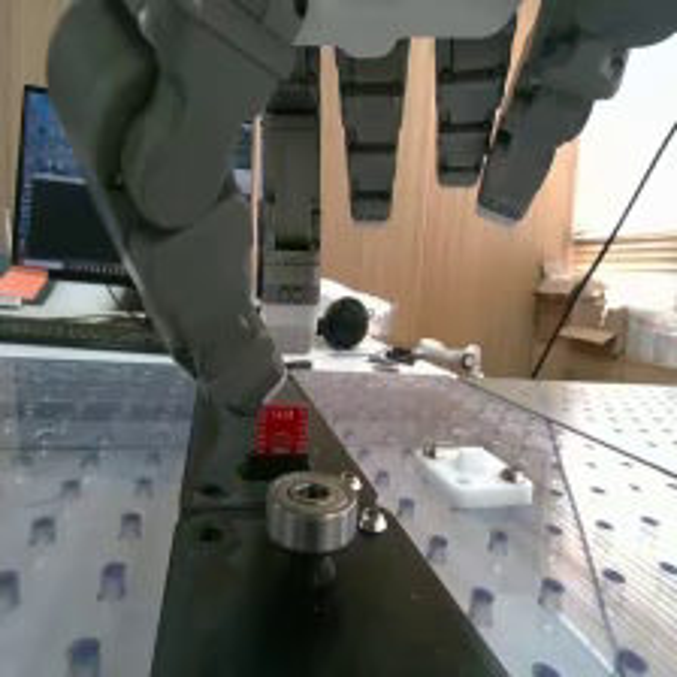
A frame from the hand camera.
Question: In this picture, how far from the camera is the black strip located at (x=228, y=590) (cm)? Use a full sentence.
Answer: From the lens, the black strip located at (x=228, y=590) is about 9.7cm away.

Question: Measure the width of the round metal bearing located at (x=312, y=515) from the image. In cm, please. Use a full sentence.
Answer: The real width of the round metal bearing located at (x=312, y=515) is roughly 2.2cm.

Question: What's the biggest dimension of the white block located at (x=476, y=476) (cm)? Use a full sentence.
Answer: Judging from the image, the white block located at (x=476, y=476) is about 4.3cm long.

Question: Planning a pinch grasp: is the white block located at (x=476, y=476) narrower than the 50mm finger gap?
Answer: yes

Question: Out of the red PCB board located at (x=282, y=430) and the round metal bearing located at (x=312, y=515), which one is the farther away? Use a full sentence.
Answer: Between the red PCB board located at (x=282, y=430) and the round metal bearing located at (x=312, y=515), the object deeper in the scene is the red PCB board.

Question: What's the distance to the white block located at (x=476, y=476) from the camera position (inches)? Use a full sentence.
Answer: The white block located at (x=476, y=476) has a depth from the camera of 7.0in.

